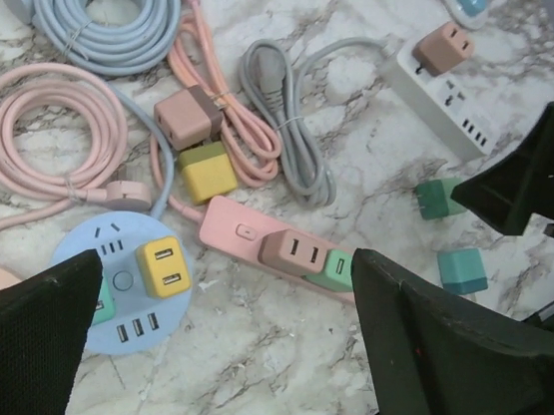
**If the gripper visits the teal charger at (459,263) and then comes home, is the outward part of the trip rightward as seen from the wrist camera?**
Yes

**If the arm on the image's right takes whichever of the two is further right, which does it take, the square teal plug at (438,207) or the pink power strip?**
The square teal plug

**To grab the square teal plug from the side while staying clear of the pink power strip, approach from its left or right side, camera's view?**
Right

